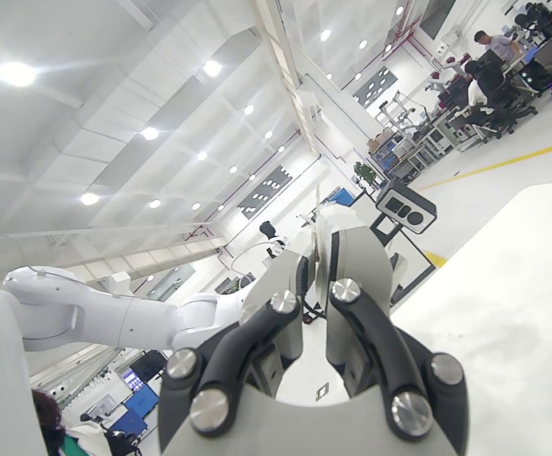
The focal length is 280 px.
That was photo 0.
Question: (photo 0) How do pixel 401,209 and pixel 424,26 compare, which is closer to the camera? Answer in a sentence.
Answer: Depth-wise, of pixel 401,209 and pixel 424,26, the nearer is pixel 401,209.

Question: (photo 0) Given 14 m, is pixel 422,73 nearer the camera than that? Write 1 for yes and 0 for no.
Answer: 1

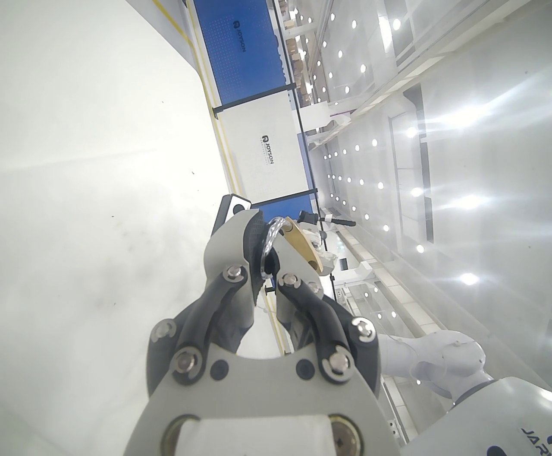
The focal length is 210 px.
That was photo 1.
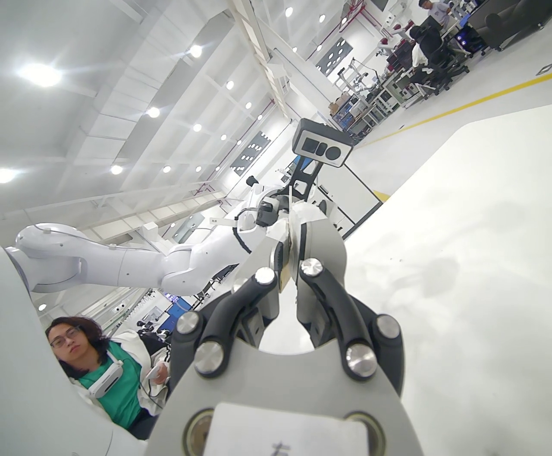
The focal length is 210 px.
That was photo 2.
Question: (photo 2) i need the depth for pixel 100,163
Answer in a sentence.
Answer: The distance between the camera and pixel 100,163 comes out to 3.17 m.

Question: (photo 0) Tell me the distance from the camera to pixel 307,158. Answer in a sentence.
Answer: Judging by eye, pixel 307,158 is 6.05 m from the camera.

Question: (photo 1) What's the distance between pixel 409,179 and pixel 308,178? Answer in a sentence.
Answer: The direct distance between pixel 409,179 and pixel 308,178 works out to 3.34 m.

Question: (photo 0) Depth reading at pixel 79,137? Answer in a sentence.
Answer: The camera sees pixel 79,137 at a depth of 2.97 m.

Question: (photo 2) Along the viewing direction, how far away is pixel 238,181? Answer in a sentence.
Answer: The distance between the camera and pixel 238,181 comes out to 5.85 m.

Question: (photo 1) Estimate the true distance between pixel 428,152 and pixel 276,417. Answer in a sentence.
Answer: Pixel 276,417 lies at a distance from pixel 428,152 of about 5.42 m.

